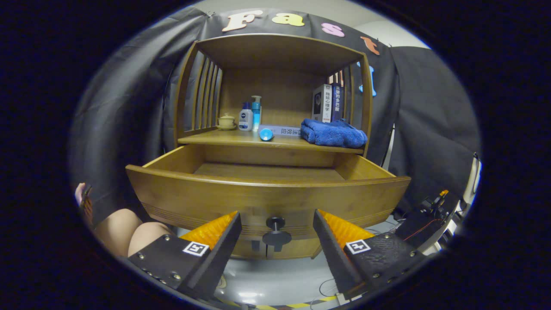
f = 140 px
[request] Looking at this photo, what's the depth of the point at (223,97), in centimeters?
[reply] 59.7 centimeters
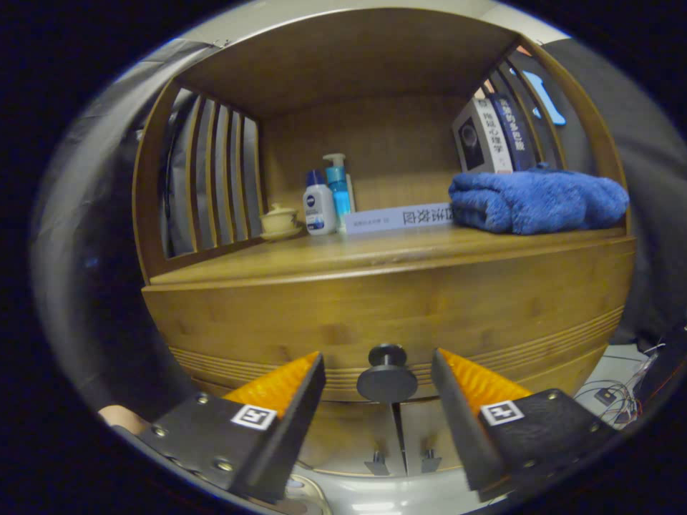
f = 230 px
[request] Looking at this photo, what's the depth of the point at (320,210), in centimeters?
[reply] 41.7 centimeters
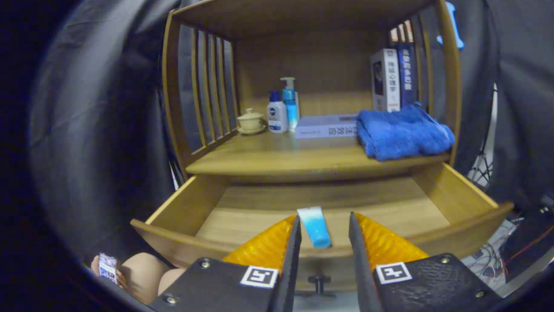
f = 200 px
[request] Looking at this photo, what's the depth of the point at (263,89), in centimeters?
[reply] 64.3 centimeters
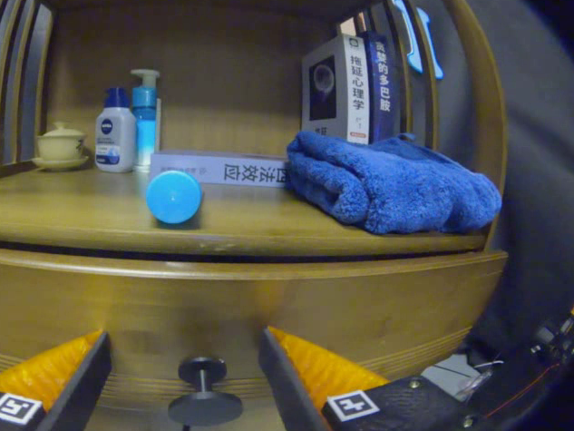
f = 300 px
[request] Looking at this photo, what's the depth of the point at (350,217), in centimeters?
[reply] 20.7 centimeters
